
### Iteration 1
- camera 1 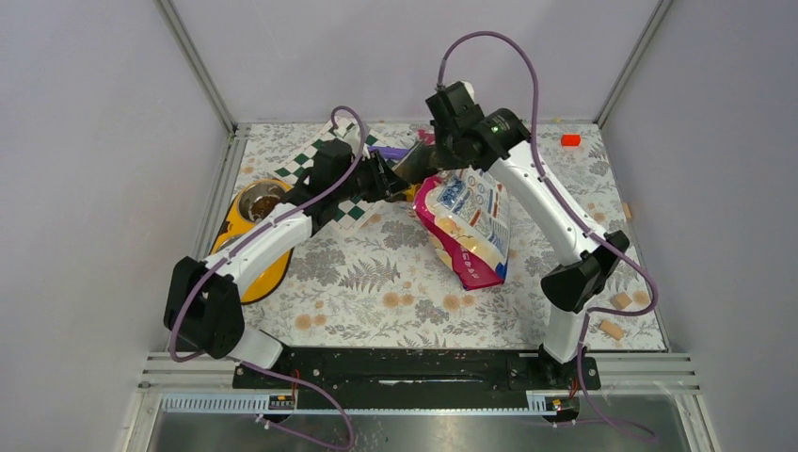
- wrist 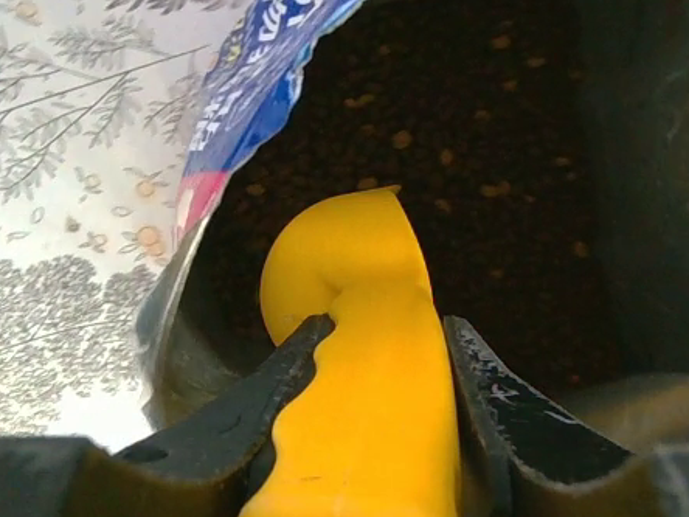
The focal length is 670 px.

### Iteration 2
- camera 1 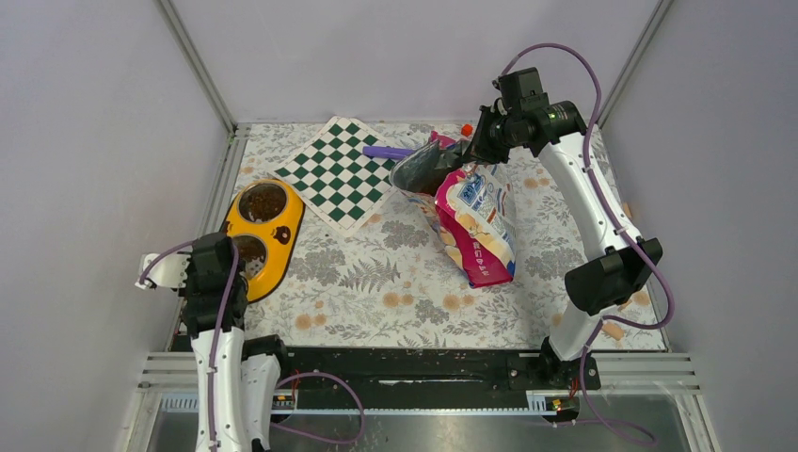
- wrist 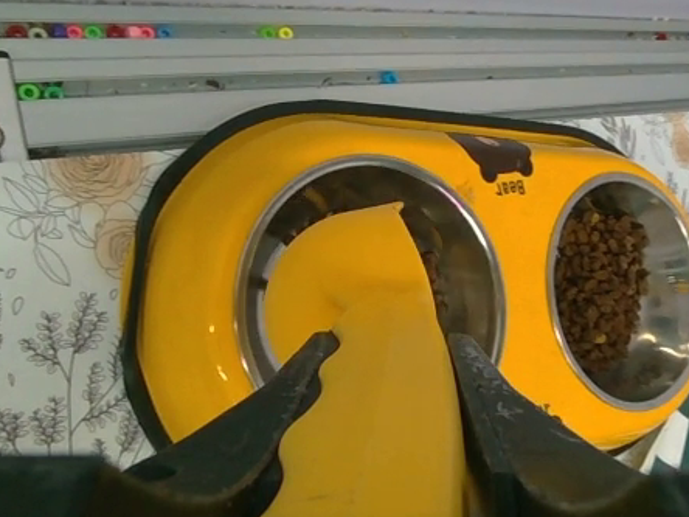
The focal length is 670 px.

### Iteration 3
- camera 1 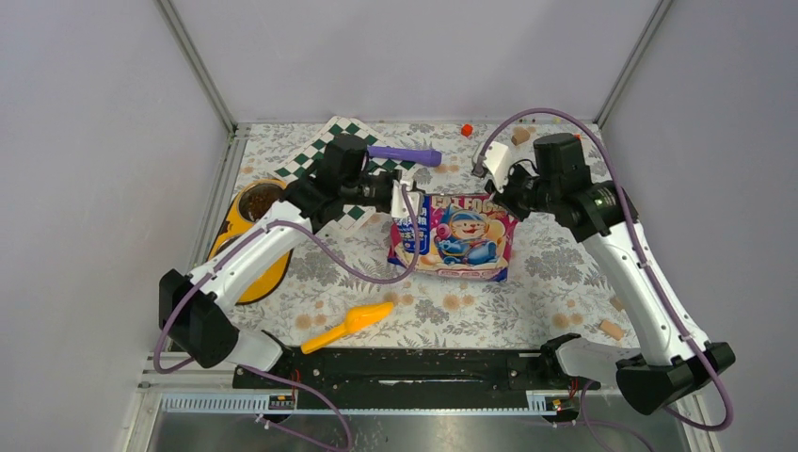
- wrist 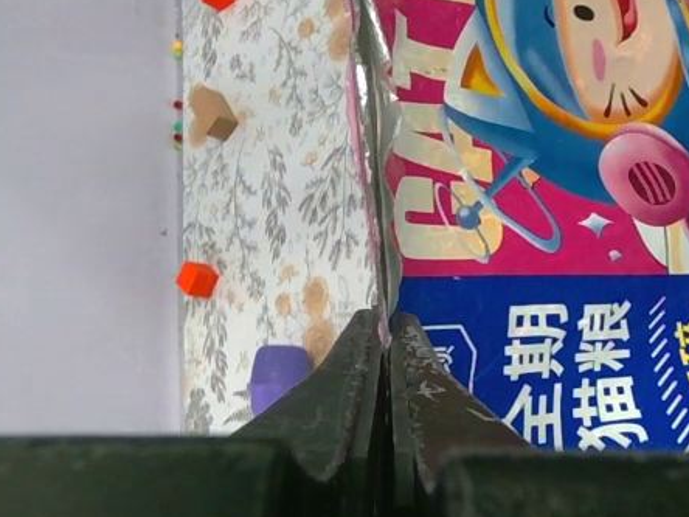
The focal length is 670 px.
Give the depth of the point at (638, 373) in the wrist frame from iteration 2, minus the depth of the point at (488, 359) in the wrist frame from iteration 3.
0.238 m.
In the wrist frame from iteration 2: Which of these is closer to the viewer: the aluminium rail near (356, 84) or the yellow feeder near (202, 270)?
The yellow feeder.
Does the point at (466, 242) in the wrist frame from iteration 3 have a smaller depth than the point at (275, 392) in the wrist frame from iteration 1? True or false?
False.
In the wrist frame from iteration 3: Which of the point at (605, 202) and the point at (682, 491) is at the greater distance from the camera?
The point at (605, 202).
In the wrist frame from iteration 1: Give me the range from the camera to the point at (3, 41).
0.309 m.
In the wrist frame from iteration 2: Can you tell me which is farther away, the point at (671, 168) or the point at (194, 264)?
The point at (671, 168).
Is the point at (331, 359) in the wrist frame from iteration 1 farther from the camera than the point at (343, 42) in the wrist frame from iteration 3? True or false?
False.
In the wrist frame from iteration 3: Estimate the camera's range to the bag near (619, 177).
0.180 m.
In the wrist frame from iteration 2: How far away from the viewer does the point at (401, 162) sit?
0.317 m.
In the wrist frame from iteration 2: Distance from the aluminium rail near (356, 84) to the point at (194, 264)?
0.164 m.
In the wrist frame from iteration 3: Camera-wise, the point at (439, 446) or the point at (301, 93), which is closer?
The point at (439, 446).
